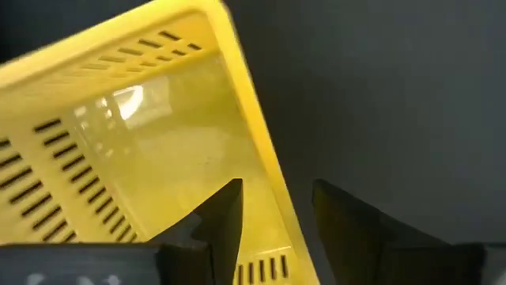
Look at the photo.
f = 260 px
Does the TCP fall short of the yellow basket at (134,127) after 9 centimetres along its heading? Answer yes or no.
no

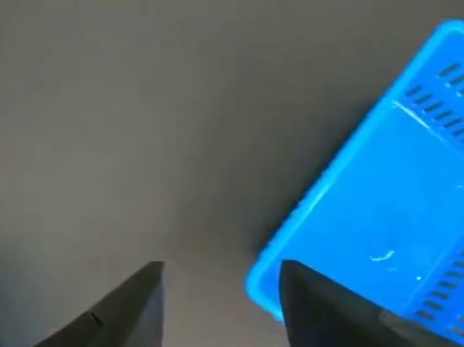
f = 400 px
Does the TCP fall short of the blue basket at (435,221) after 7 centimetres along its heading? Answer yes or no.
yes

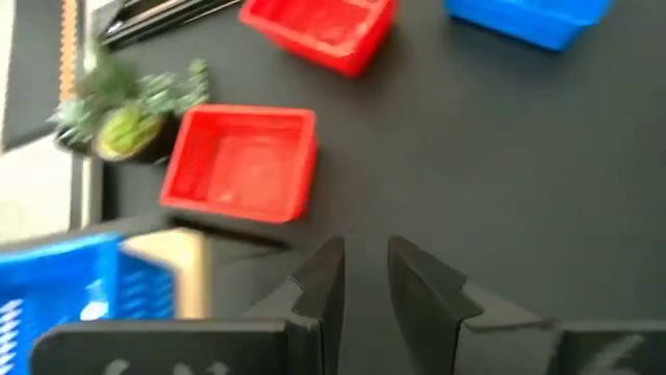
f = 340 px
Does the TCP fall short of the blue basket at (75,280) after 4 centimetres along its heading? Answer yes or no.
yes

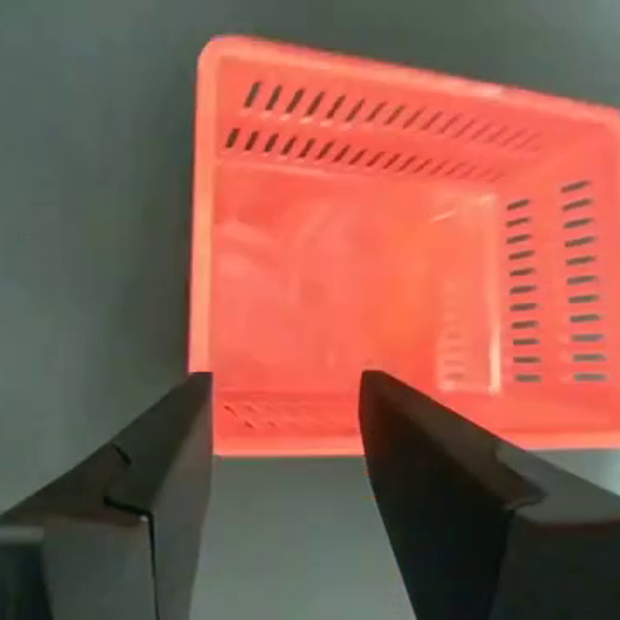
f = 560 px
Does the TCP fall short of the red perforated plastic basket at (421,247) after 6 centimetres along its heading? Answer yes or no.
yes

